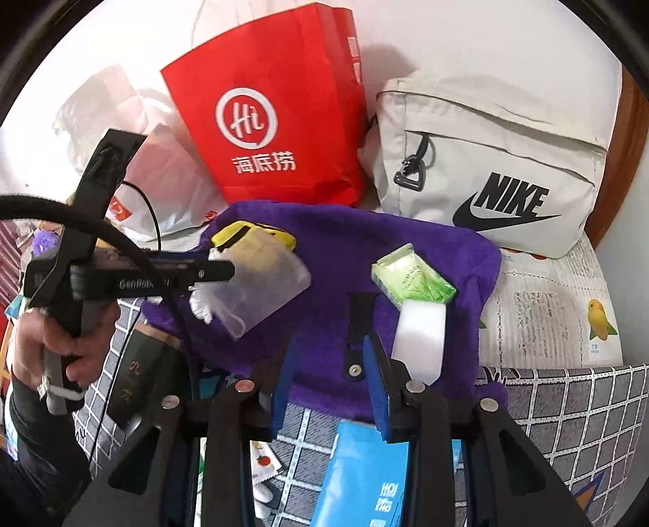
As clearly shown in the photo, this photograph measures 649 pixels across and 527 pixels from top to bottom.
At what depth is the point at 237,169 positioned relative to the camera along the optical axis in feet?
1.016

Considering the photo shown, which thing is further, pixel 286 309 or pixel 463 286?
pixel 286 309

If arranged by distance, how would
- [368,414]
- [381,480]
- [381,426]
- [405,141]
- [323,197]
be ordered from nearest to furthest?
[381,426] → [381,480] → [368,414] → [405,141] → [323,197]

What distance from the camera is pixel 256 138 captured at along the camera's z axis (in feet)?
0.851

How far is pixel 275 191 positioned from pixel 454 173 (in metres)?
0.229

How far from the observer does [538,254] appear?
0.249 m

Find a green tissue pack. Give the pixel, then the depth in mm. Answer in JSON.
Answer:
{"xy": [414, 276], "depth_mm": 223}

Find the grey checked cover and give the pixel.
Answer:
(568,426)

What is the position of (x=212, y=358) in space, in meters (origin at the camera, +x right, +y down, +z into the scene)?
(-0.110, 0.077, 0.206)

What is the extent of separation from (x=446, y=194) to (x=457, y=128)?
74mm

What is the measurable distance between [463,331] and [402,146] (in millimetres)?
201

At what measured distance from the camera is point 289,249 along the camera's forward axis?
269 mm

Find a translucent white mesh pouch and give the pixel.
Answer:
[264, 284]

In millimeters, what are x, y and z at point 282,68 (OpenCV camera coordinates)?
(-47, -205, 180)

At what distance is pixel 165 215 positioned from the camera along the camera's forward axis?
0.334m

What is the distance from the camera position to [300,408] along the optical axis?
202 millimetres

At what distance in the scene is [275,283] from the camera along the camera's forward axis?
0.255 metres

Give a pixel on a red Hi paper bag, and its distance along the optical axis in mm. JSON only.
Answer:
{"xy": [276, 122], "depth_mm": 235}

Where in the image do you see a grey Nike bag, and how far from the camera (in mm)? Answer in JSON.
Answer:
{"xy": [487, 162], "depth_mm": 200}

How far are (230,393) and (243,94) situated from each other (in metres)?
0.284

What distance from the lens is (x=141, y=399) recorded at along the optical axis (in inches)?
6.34

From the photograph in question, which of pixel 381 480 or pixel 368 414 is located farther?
pixel 368 414

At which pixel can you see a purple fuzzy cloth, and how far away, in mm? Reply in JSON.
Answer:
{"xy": [345, 251], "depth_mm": 291}
